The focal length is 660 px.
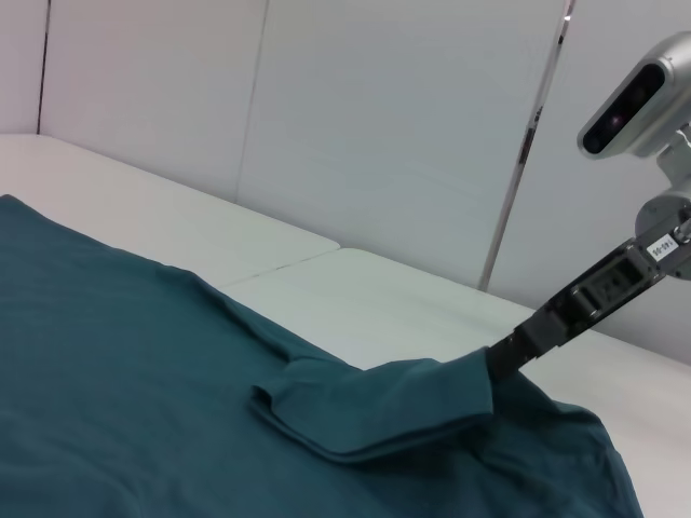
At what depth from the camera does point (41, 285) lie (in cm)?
53.4

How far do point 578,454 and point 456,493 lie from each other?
0.088 m

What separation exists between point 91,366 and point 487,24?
0.562 meters

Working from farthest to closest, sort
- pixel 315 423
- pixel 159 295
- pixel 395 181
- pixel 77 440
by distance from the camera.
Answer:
pixel 395 181 > pixel 159 295 > pixel 315 423 > pixel 77 440

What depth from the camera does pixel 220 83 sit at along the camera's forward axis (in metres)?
0.913

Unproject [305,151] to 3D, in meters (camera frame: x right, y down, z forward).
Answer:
(-0.044, -0.149, 0.876)

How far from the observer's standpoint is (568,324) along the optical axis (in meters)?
0.379

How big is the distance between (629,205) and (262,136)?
0.470 meters

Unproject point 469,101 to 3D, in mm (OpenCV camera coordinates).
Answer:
(152, -188, 768)

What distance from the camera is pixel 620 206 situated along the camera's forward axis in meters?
0.722

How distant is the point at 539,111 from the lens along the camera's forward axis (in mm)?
736

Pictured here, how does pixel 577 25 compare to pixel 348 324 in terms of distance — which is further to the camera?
pixel 577 25

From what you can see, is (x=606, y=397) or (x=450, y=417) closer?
(x=450, y=417)

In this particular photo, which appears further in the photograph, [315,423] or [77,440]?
[315,423]

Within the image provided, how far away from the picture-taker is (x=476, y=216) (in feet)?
2.596

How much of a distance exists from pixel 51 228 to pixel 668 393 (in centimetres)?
61.4

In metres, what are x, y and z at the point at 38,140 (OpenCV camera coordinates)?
(-0.461, -0.189, 1.021)

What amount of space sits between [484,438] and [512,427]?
1.9 centimetres

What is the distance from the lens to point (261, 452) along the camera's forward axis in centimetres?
38.3

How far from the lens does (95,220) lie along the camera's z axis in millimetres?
728

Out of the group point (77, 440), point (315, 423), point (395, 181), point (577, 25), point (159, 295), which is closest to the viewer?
point (77, 440)

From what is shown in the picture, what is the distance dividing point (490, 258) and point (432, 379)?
0.424m

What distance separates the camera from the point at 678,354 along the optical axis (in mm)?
726
